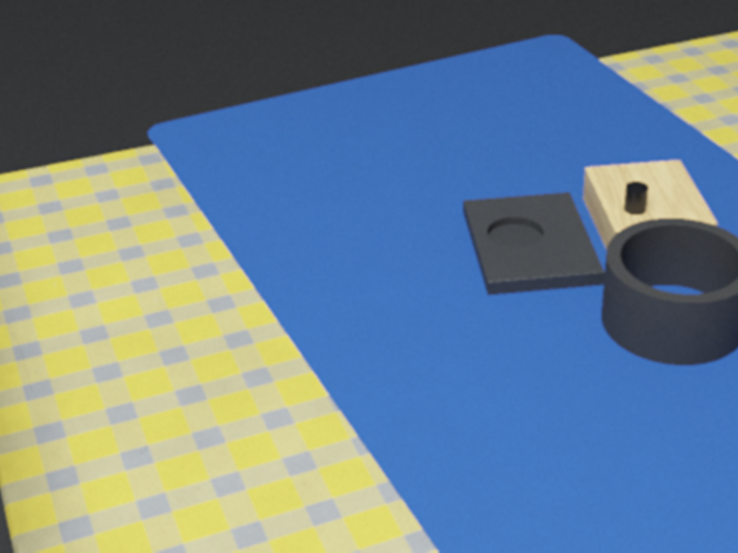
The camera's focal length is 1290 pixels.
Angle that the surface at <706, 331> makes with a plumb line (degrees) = 0
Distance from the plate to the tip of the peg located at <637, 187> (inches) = 0.7
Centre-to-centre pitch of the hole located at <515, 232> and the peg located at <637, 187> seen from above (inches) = 3.2
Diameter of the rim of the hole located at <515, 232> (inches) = 1.5
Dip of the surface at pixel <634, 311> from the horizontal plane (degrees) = 90
